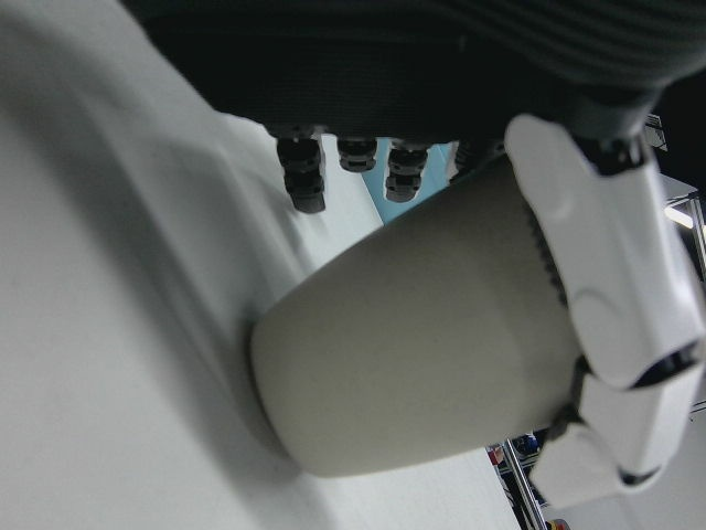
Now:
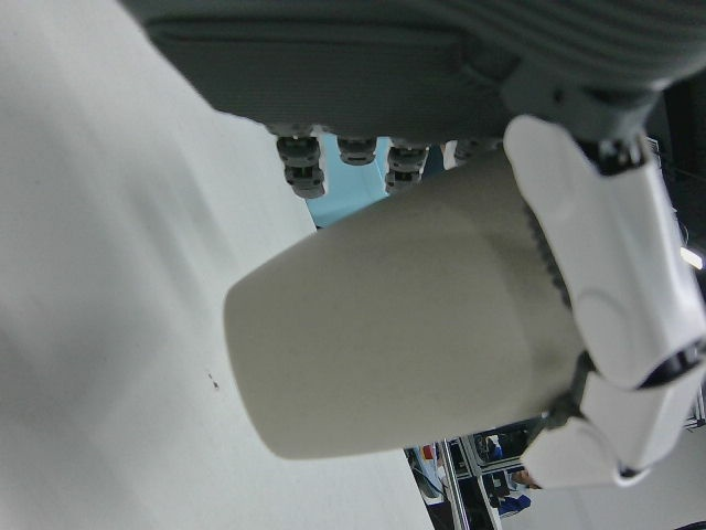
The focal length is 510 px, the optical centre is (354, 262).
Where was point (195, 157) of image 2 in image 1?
[336, 221]
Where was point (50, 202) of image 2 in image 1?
hidden
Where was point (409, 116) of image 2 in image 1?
on the gripper
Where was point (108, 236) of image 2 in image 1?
hidden
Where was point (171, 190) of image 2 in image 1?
hidden
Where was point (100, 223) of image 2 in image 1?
hidden
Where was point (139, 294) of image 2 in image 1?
hidden
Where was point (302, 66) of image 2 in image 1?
on the gripper
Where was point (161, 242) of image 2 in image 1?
hidden
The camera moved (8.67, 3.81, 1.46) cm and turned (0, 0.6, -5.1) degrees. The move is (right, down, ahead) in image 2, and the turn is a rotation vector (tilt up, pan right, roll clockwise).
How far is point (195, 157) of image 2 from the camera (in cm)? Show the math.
Same point in image 1: (336, 221)
Lens distortion: small
With the camera's turn undone = (336, 221) rotated by (0, -0.6, 5.1) degrees = (334, 219)
Disparity in x = 334 - 195 = 139 px
Pixels from centre = 334 - 354 = -20 px
Depth = (focal length * move right - pixels from centre * move ahead) / disparity = (510 * 8.67 - (-20) * 1.46) / 139 = (4421.7 - (-29.2)) / 139 = 4450.9 / 139 = 32.0 cm
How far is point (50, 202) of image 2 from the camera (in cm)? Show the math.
Same point in image 1: hidden, so can't triangulate
Estimated depth ~ 19.1 cm
